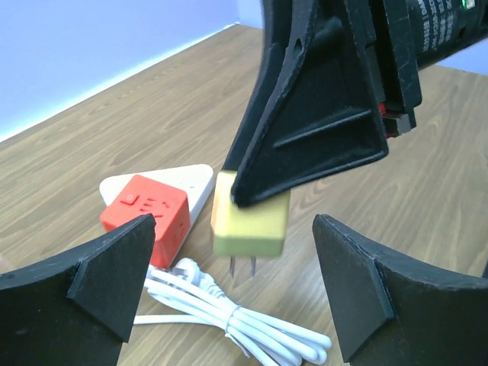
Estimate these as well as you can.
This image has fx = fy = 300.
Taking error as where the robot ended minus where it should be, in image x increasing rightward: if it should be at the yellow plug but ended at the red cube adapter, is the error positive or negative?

negative

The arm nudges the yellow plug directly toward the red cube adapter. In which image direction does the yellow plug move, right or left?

left

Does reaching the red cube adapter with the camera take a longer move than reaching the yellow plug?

yes

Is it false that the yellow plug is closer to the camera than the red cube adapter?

no

